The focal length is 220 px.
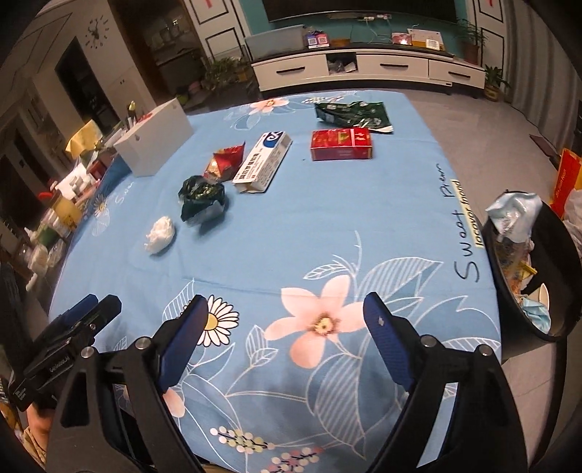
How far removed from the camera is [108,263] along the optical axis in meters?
0.311

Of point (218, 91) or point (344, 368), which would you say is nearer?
point (344, 368)

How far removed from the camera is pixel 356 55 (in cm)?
123.8

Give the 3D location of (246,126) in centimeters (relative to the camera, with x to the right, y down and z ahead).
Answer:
(-9.5, -25.0, 45.9)

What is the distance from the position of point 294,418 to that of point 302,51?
1.980 metres

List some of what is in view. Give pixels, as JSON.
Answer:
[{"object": "black bin", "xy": [557, 302]}]

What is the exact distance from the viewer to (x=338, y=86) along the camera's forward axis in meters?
1.514

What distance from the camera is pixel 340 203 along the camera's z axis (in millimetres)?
260

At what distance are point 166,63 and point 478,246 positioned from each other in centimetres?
373.1

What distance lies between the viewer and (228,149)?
33.2cm

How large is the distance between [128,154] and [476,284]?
0.657 metres

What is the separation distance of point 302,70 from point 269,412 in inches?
76.66

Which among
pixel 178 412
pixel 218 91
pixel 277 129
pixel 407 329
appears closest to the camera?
pixel 407 329

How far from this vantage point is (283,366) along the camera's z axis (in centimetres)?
17.0

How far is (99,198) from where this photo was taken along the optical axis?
440mm

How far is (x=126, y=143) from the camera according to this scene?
371 mm

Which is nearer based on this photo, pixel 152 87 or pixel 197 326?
pixel 197 326

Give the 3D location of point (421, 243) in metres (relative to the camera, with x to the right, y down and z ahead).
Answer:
(0.139, 0.008, 0.203)
